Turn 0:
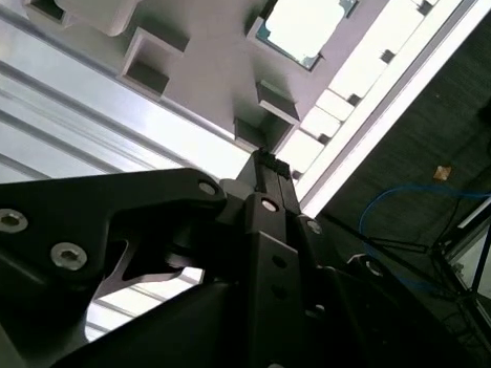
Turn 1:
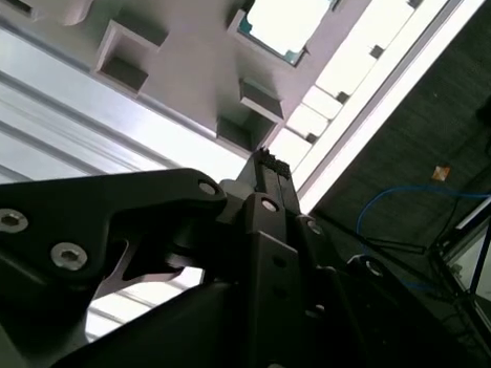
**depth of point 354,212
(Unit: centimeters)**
132.2

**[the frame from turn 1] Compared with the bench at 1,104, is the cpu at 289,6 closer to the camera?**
Yes

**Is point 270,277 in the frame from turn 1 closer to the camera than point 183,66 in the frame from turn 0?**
Yes

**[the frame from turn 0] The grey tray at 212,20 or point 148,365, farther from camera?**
grey tray at 212,20

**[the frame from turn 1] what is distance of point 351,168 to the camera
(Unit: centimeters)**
124.1

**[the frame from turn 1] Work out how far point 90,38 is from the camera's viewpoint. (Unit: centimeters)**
29.4

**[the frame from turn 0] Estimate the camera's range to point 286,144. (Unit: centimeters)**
35.8

